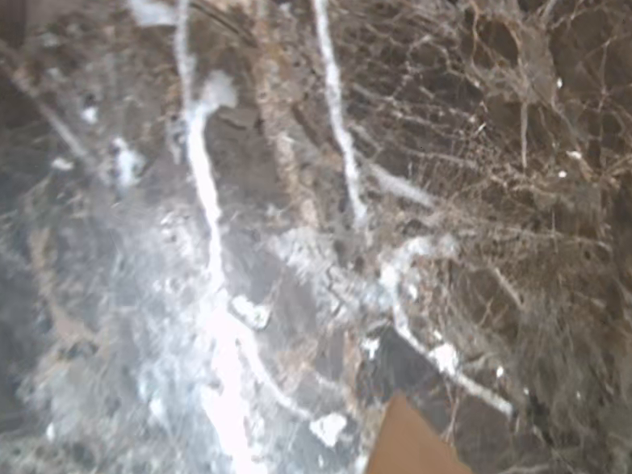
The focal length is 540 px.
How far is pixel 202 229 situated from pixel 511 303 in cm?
9.3

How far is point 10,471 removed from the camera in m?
0.191

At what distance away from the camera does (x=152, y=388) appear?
18.0 cm

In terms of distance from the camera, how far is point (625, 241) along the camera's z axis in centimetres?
14.2

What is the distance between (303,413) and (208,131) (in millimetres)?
82

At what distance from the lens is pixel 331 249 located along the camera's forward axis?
0.165 m

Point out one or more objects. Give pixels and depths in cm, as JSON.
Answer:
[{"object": "desk", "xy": [533, 114], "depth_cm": 14.8}]

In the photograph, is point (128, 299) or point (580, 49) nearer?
point (580, 49)

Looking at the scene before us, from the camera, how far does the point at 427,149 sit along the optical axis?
15.6 centimetres

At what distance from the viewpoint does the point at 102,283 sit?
0.182 metres

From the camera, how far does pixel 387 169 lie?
160 millimetres

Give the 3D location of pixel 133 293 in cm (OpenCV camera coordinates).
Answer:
(-4.9, 1.5, 18.0)

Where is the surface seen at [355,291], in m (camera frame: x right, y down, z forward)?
(0.013, 0.015, 0.163)

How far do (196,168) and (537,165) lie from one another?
3.94 inches

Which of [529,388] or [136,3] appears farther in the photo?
[136,3]

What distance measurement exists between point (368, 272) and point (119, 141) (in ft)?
0.264

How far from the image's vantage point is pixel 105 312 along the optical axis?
0.598 feet
